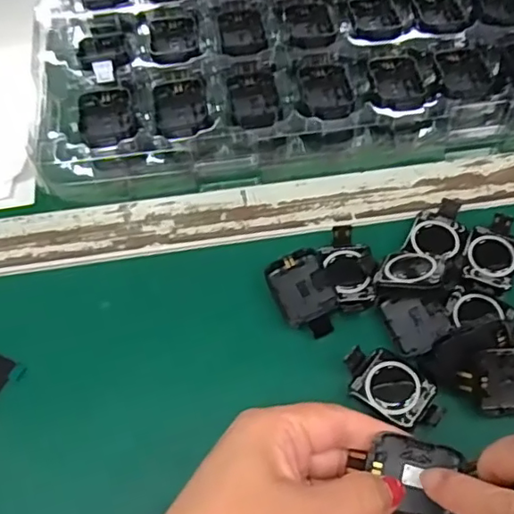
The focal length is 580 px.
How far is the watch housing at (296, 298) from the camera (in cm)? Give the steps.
Edges: (288, 254), (321, 337)
Real span ~ 5.0 cm
Span in pixels = sqrt((321 - 288)**2 + (337 - 254)**2) = 89 px
Distance = focal length * real span / span in pixels = 580 * 5.0 / 89 = 32.6 cm
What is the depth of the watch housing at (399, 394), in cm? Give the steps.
Edges: (345, 358), (439, 420)
Real span ~ 5.9 cm
Span in pixels = sqrt((439 - 345)**2 + (420 - 358)**2) = 113 px
Distance = focal length * real span / span in pixels = 580 * 5.9 / 113 = 30.3 cm
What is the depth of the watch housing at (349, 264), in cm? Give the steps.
Edges: (335, 226), (366, 308)
Real span ~ 5.0 cm
Span in pixels = sqrt((366 - 335)**2 + (308 - 226)**2) = 88 px
Distance = focal length * real span / span in pixels = 580 * 5.0 / 88 = 33.0 cm
